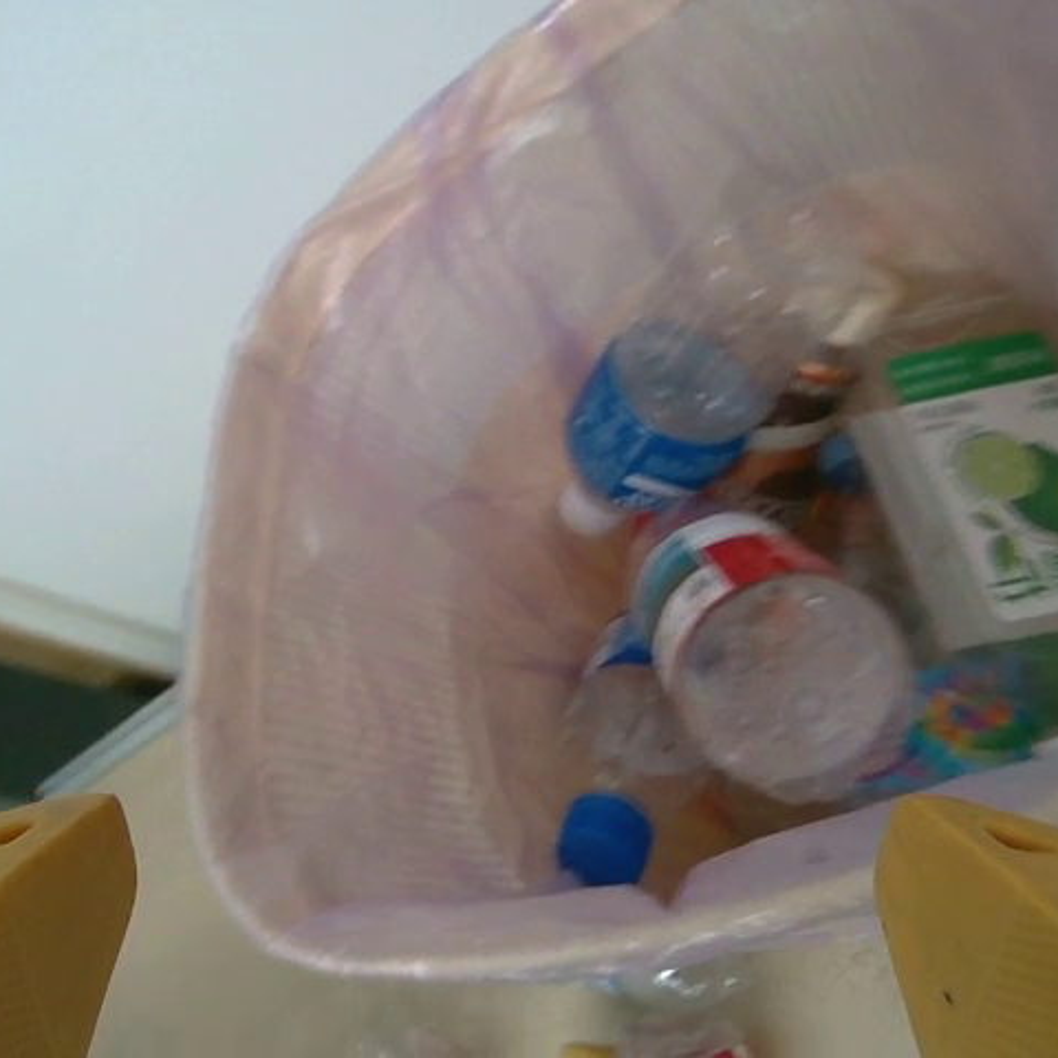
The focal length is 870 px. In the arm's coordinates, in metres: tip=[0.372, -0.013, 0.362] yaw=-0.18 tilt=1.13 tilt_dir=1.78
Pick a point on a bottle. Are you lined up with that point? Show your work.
Bottle: at (783, 666)
Spot straight below the gripper: (715, 888)
Gap right in the picture ≈ -0.018 m (measured in the arm's xy plane; from this camera angle, the point appears right of the landing spot)
Gap up in the picture ≈ 0.067 m
Picture right, in the arm's axes = (cos(yaw), sin(yaw)) = (cos(-0.18), sin(-0.18)) = (0.984, -0.179)
Picture up, in the arm's axes = (-sin(yaw), cos(yaw)) = (0.179, 0.984)
Move = gap right * picture right + gap up * picture up = -0.018 * (0.984, -0.179) + 0.067 * (0.179, 0.984) = (-0.006, 0.069) m
Goal = tip + move = (0.372, -0.013) + (-0.006, 0.069) = (0.366, 0.056) m
Distance to move = sqrt((-0.006)^2 + 0.069^2) = 0.069 m
Lined up (within 0.02 m)? 0.069 >= 0.02, so no
